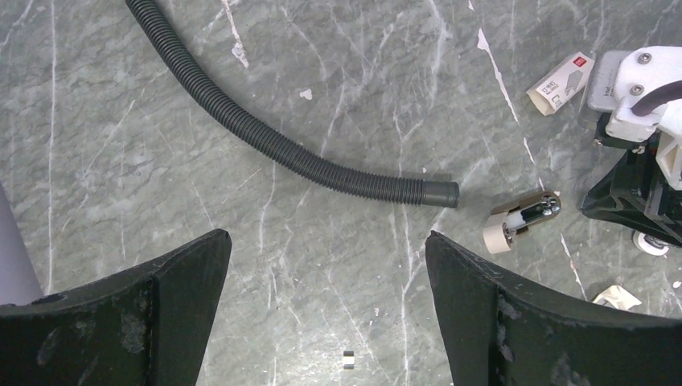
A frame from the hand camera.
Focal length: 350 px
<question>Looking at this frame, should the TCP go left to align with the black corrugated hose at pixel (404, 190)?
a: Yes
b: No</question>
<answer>b</answer>
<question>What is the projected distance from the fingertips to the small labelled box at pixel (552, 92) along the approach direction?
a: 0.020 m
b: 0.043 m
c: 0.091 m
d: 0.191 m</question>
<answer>d</answer>
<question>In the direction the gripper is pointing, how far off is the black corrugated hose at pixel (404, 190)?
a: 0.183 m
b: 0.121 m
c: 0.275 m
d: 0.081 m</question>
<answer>b</answer>
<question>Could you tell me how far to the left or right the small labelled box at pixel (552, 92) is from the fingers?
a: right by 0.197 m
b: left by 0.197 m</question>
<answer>a</answer>
